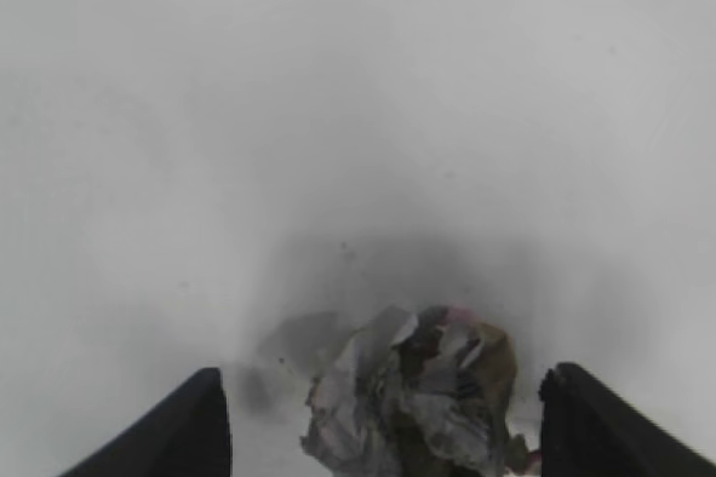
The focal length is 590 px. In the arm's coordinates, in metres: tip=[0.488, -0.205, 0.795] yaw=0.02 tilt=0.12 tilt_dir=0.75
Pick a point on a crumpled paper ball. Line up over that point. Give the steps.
Crumpled paper ball: pixel (413, 432)
Going straight down, the gripper lands at: (383, 382)
Offset right in the picture ≈ 0.006 m
Offset up in the picture ≈ -0.008 m
Picture right, in the arm's axes = (cos(yaw), sin(yaw)) = (cos(0.02), sin(0.02)) = (1.000, 0.020)
Picture up, in the arm's axes = (-sin(yaw), cos(yaw)) = (-0.020, 1.000)
Move = offset right × picture right + offset up × picture up = 0.006 × (1.000, 0.020) + (-0.008) × (-0.020, 1.000) = (0.006, -0.008) m
Goal = tip + move = (0.488, -0.205) + (0.006, -0.008) = (0.494, -0.213) m
Length of the move = √(0.006² + (-0.008)²) = 0.010 m
Lined up already (within 0.02 m)? 0.010 < 0.02, so yes
